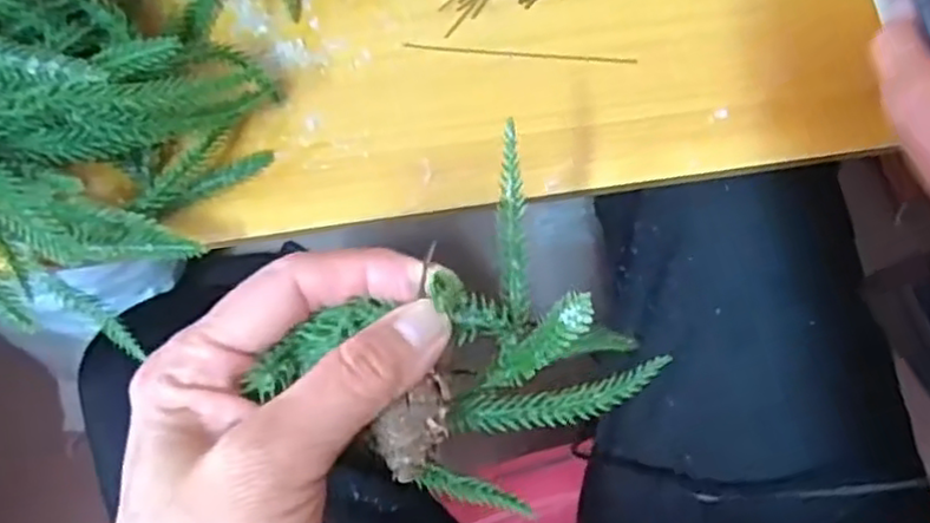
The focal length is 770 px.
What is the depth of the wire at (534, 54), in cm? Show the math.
Opposite edges: (401, 45), (638, 63)
Physical size ≈ 10.2 cm
Size in the image = √((638 - 401)² + (63 - 45)²) = 238 px
Depth = focal length × physical size / size in the image = 770 × 10.2 / 238 = 33.0 cm
